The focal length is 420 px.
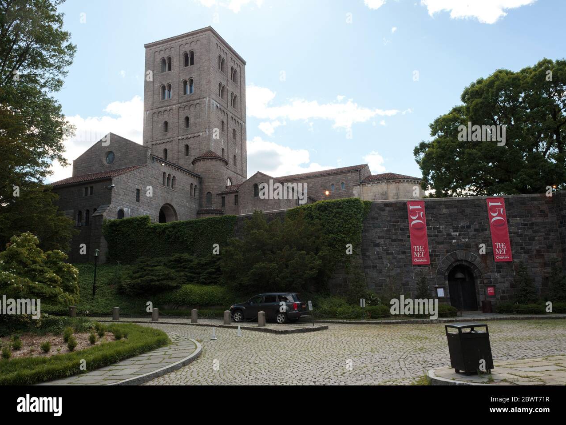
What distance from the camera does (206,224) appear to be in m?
31.5

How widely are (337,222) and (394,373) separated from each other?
17987 mm

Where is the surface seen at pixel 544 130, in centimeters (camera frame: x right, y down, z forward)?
(1853, -585, 3009)

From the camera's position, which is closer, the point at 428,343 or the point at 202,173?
the point at 428,343

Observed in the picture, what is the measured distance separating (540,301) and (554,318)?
4130 mm

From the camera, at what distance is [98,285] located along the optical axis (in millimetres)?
28599

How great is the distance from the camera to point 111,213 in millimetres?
36538

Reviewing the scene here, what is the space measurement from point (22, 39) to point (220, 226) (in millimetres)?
18128

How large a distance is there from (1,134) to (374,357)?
23591 mm

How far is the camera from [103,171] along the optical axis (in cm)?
4416

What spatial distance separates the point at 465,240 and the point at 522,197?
4787 mm

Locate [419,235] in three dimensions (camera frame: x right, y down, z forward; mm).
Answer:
(8413, 1434, 26090)

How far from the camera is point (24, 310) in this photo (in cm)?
1389

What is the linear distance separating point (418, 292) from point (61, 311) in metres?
20.5

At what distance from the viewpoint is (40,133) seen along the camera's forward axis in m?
29.8

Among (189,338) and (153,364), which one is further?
(189,338)

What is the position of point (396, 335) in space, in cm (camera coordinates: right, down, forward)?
(402, 436, 1499)

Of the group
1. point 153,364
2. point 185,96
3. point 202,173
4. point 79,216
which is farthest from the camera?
point 185,96

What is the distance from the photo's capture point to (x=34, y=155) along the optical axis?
1132 inches

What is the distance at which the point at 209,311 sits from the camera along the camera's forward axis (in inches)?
967

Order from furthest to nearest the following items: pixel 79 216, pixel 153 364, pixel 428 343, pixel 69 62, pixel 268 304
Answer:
pixel 79 216 > pixel 69 62 > pixel 268 304 > pixel 428 343 > pixel 153 364

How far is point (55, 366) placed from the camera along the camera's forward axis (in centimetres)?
849

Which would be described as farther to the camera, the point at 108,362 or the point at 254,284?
the point at 254,284
